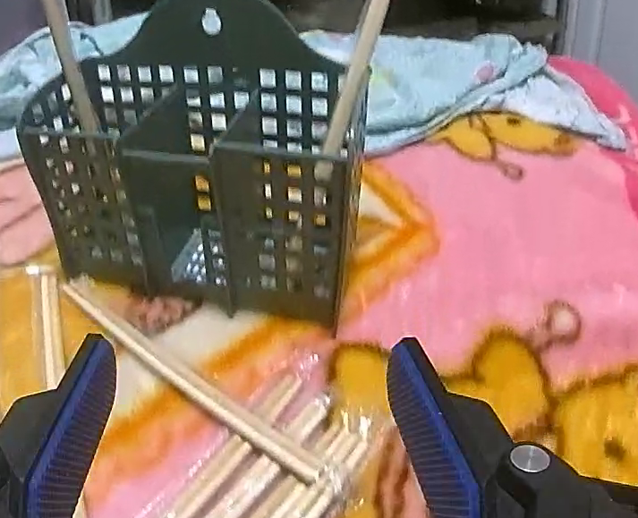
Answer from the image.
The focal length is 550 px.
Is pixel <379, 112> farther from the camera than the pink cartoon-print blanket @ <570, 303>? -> yes
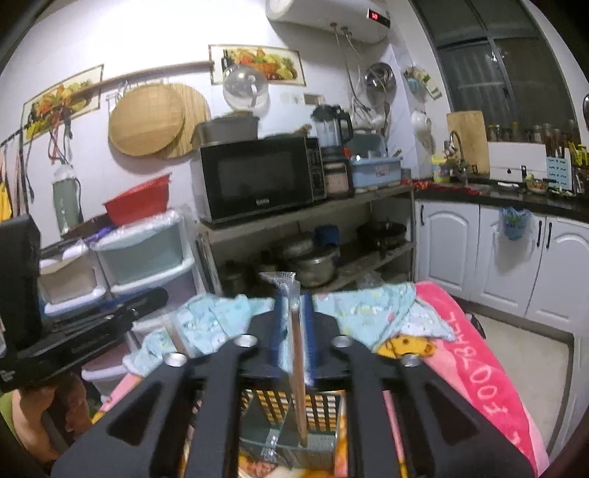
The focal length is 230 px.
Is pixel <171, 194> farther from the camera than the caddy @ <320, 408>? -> yes
